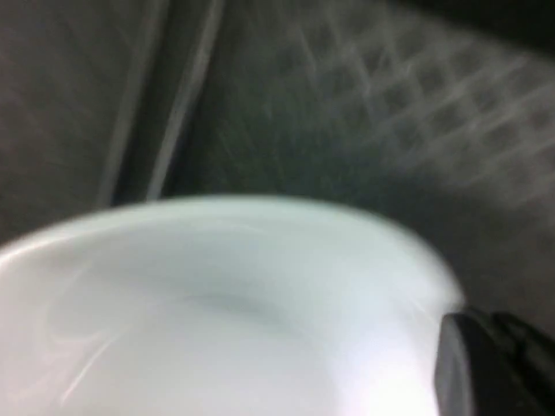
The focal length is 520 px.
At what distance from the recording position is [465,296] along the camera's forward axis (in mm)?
149

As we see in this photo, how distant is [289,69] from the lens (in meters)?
0.144

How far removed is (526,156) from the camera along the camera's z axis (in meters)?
0.143

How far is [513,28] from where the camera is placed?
0.138 m

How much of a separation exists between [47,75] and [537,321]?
0.507 ft

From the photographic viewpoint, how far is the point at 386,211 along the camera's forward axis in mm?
148

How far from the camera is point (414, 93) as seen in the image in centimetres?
14.3

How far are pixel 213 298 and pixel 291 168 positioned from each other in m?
0.045

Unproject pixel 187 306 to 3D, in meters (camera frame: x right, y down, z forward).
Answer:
(-0.027, 0.029, 0.155)

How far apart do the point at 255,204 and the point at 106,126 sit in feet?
0.155

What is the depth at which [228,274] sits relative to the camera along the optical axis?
151mm

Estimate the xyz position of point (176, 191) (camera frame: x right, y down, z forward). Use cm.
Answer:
(-2.9, -0.5, 15.0)

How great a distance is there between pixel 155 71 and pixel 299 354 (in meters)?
0.090

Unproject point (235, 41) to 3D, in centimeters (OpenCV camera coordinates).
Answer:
(-1.1, -4.5, 14.3)

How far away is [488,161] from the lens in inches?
5.68

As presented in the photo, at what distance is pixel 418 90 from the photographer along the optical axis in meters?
0.142

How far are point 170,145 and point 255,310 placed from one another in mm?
54
